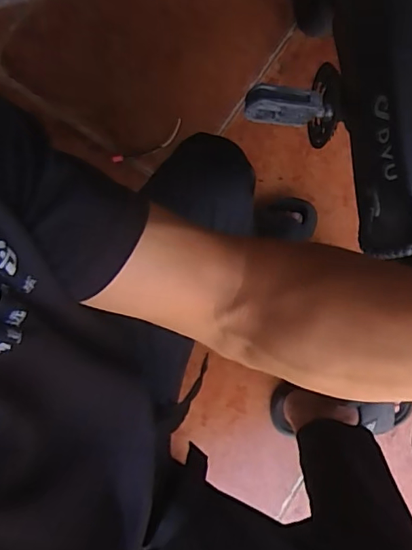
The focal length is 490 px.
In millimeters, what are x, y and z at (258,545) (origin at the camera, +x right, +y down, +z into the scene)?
(56, 264, 534)

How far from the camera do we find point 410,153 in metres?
0.51

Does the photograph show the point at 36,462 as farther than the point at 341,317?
Yes

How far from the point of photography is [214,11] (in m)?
0.97

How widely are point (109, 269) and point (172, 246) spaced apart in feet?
0.12

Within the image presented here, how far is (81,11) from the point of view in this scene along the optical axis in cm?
99.6

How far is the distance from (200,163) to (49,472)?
1.138ft

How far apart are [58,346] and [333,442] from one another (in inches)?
23.81

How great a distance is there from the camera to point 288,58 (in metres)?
0.96

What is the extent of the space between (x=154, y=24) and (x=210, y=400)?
30.27 inches

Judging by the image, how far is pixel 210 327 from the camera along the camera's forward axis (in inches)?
12.79

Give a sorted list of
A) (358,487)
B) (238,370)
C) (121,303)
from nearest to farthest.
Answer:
(121,303) → (358,487) → (238,370)

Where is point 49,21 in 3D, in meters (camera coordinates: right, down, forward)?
(-0.331, -0.540, 1.013)

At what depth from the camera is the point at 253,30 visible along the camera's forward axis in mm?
953

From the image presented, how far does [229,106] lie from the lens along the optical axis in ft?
3.28

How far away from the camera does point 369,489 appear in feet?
2.25

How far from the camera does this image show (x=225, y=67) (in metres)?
0.97

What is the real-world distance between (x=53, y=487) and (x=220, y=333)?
0.13 meters

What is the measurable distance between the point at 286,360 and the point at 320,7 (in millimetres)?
709

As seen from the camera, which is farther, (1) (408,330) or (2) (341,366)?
(2) (341,366)

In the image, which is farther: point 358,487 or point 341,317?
point 358,487

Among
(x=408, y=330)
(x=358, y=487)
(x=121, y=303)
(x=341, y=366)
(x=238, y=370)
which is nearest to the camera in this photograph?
(x=408, y=330)

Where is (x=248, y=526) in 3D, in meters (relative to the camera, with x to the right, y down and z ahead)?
(0.048, 0.256, 0.555)
